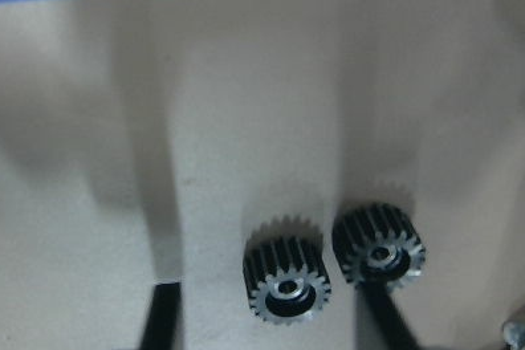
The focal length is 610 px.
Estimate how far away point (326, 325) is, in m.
0.179
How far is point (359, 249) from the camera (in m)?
0.151
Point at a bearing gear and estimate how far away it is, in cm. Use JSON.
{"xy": [287, 277], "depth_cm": 15.4}
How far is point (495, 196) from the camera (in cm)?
16.1
